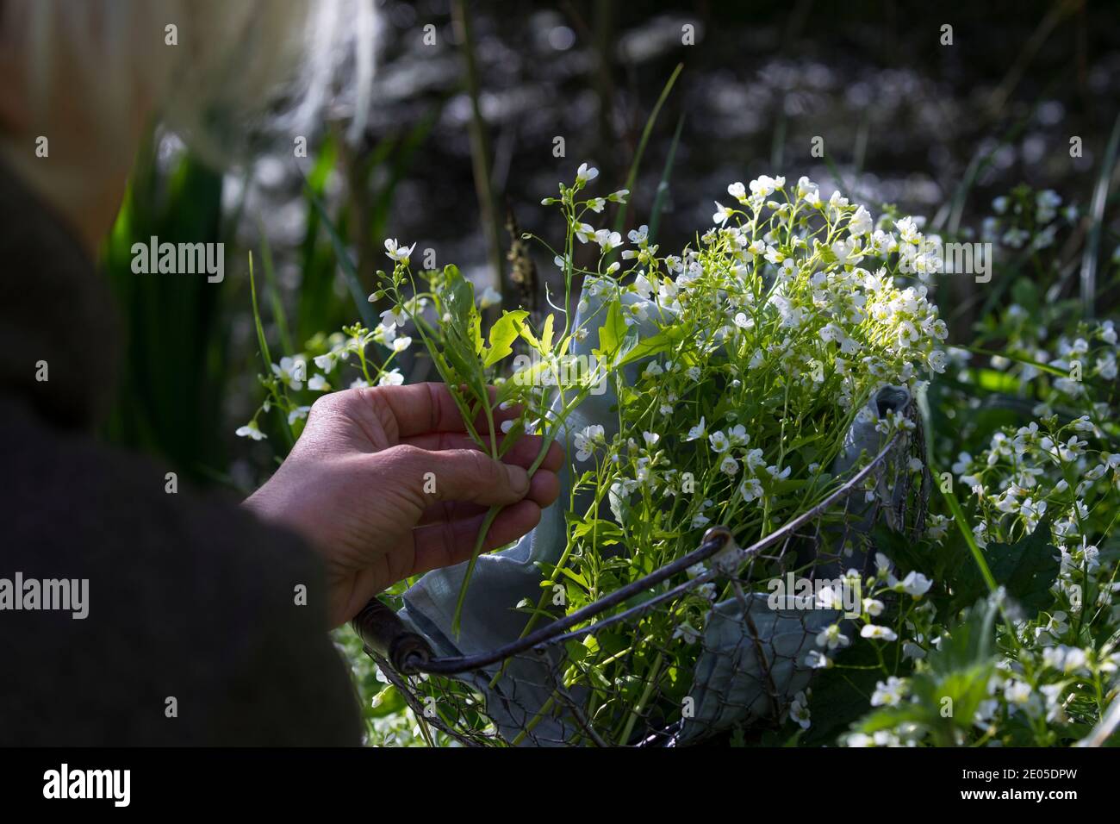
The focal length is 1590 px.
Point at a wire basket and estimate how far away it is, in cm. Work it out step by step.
Position in the image: (649, 638)
Endpoints: (429, 723), (922, 530)
Apparent size = sqrt((922 - 429)^2 + (723 - 530)^2) = 529 px
Real size ≈ 25.0 cm
Distance from the camera = focal length * real size / apparent size = 1590 * 25.0 / 529 = 75.1 cm
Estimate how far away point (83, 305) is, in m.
0.60
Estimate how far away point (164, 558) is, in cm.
58.0
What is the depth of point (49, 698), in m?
0.56
